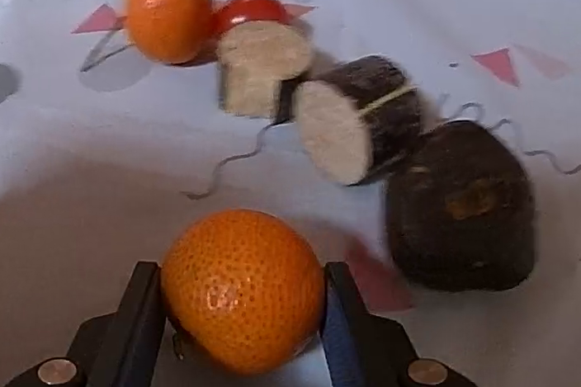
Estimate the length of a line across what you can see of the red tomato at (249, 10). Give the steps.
Actual size ≈ 2.7 cm
Endpoints: (216, 17), (282, 4)
Apparent size = √((282 − 216)² + (17 − 4)²) = 67 px
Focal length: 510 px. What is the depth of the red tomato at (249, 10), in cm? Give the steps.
Depth = focal length × actual size ÷ apparent size = 510 × 2.7 ÷ 67 = 20.6 cm
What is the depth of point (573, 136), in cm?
16.6
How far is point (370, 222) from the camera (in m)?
0.148
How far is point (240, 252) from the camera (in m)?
0.104
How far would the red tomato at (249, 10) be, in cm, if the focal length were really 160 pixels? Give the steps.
Depth = focal length × actual size ÷ apparent size = 160 × 2.7 ÷ 67 = 6.4 cm
